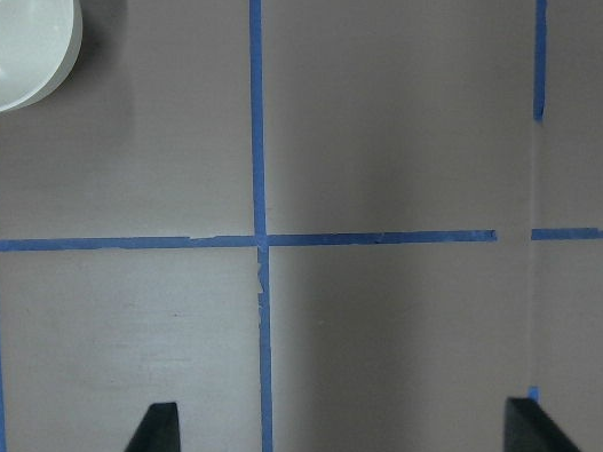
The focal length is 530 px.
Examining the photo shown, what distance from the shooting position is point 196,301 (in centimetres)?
47.1

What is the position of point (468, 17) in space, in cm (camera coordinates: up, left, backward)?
(17.8, -14.3, -45.2)

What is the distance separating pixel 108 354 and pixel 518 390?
37.0 cm

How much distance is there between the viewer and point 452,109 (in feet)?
1.504

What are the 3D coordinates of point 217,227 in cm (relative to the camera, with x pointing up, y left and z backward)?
(-0.1, 7.3, -46.5)

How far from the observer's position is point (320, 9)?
0.451 m

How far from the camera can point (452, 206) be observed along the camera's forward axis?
465 mm

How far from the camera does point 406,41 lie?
45.4 cm

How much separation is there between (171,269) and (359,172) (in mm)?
187

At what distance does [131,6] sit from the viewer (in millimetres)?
451

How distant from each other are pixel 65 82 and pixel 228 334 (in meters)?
0.261

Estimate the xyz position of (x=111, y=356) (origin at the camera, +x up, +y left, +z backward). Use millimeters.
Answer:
(-117, 170, -474)

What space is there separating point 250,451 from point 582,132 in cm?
40.8

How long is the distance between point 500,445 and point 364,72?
356 mm

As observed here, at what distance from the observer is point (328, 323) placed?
18.64 inches

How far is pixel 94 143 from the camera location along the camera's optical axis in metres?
0.459

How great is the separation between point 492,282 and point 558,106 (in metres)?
0.162

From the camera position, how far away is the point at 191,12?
0.450 metres
